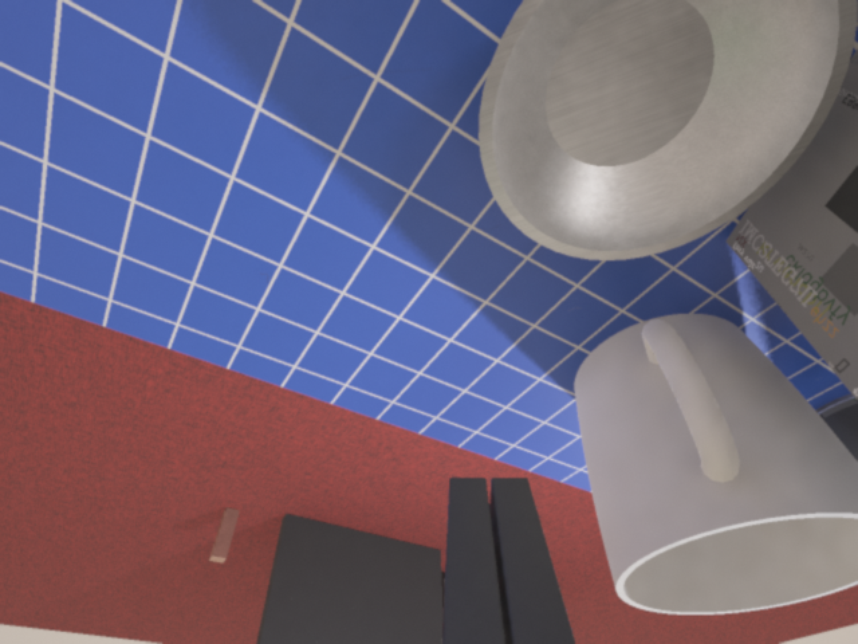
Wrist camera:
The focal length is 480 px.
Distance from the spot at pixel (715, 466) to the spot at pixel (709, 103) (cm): 10.6
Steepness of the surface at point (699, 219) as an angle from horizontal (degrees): 67
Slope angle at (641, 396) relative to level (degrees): 85
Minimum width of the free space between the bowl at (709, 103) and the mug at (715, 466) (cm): 2.8
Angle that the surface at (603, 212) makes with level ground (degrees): 47
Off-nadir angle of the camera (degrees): 43
